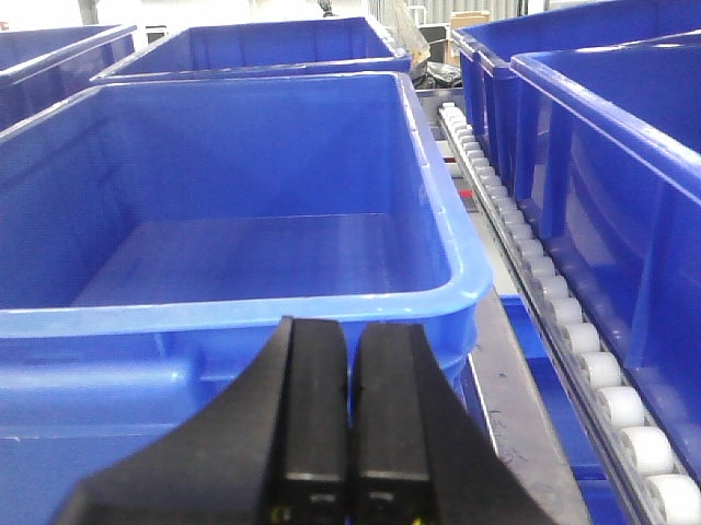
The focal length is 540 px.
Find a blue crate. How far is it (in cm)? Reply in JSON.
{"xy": [326, 44], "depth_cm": 102.5}
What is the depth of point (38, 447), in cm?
21.1
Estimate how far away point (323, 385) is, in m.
0.105
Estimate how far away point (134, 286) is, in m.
0.511
